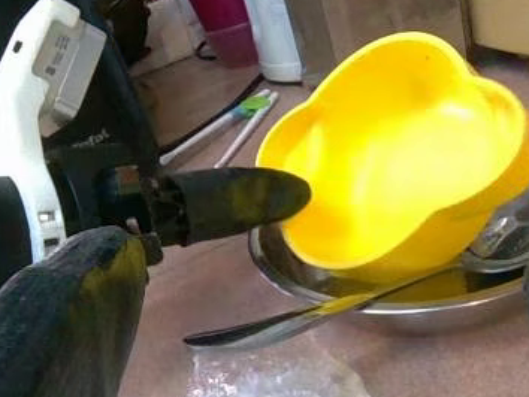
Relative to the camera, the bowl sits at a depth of 11 inches.
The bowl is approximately 4 inches in width.
